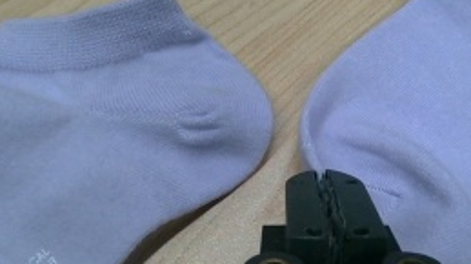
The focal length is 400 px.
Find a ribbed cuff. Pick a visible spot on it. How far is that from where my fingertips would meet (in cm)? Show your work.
Where the fingertips would meet: pixel (313, 208), depth ≈ 11.4 cm
Ribbed cuff: pixel (91, 39), depth ≈ 12.4 cm
Ahead = object depth - fingertip depth = 12.4 - 11.4 = 1.0 cm
Right of the fingertips ≈ -6.9 cm
Down from the fingertips ≈ -5.3 cm
Distance = √(ahead² + right² + down²) = √(1.0² + (-6.9)² + (-5.3)²) = 8.8 cm
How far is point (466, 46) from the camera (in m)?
0.120
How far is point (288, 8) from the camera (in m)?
0.141
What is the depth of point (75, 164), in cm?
11.2
